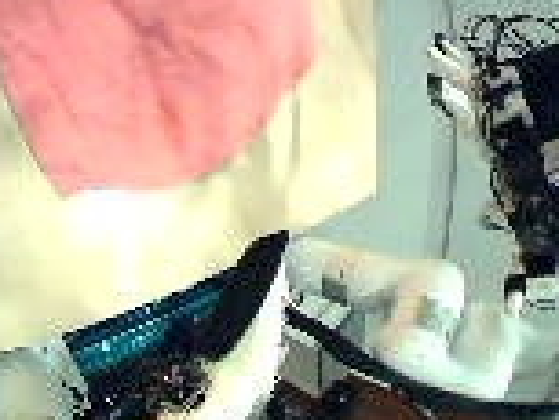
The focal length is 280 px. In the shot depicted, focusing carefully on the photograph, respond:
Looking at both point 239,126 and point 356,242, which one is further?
point 356,242

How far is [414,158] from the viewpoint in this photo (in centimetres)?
107.2

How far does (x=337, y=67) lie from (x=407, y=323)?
473 mm

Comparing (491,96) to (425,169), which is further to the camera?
(425,169)

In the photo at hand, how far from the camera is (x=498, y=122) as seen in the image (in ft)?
0.44

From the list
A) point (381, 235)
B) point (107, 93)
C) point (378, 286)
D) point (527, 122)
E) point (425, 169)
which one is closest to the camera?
point (527, 122)

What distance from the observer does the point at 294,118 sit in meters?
0.44

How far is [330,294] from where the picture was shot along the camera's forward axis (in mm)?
442

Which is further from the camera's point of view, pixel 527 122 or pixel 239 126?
pixel 239 126

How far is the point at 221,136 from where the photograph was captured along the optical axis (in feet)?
1.08

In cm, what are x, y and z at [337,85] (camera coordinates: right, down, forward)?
(12.1, -25.0, 51.9)

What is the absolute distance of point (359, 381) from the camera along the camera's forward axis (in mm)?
1425

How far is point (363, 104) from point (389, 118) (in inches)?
21.61

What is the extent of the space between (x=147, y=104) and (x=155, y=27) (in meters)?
0.08

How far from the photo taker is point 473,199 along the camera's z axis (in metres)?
0.98

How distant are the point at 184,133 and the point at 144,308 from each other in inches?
9.59

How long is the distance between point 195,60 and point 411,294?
0.41 metres

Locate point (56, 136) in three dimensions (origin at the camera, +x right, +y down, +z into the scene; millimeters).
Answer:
(-201, -54, 200)

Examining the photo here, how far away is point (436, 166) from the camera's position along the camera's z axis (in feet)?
3.37

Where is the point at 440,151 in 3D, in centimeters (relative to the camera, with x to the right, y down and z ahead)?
(65.1, -21.2, 100.0)

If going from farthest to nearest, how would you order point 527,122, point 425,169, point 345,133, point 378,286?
point 425,169 → point 345,133 → point 378,286 → point 527,122

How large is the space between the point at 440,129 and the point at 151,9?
1.09 metres

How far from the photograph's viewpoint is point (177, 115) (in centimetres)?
28.3
